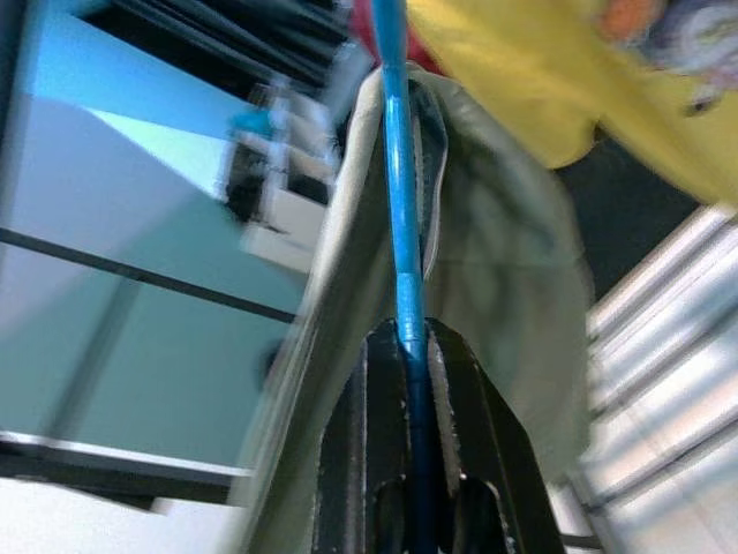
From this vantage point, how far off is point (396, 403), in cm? About 7.3 centimetres.
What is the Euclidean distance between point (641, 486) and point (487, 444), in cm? About 90.7 centimetres.
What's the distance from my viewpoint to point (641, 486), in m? About 0.779 metres.
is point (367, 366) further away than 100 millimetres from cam No.
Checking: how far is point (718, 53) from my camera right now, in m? About 0.355 metres.
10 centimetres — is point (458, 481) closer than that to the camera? Yes.
